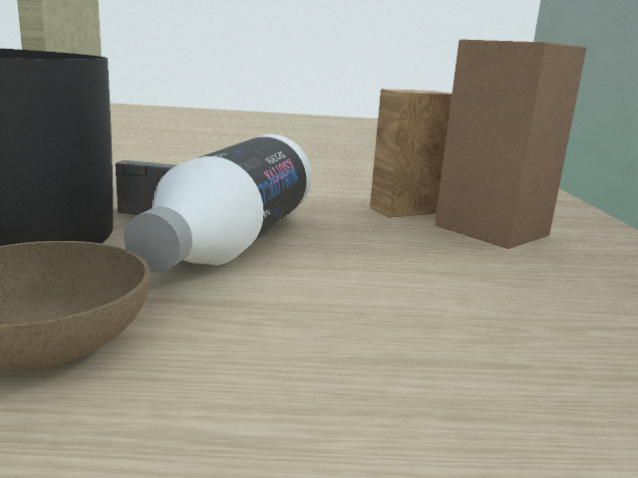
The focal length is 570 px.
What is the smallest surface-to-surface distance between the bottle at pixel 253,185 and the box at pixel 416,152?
63 mm

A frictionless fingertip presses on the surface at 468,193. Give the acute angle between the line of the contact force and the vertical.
90°

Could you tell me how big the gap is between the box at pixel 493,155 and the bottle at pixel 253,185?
98 mm

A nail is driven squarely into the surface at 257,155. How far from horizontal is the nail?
63°

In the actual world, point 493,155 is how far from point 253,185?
175 mm

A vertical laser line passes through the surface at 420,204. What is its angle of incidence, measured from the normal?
90°

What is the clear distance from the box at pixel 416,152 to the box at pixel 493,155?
20 mm

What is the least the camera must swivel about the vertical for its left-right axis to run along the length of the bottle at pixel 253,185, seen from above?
75°

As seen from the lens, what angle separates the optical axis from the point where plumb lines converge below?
72°

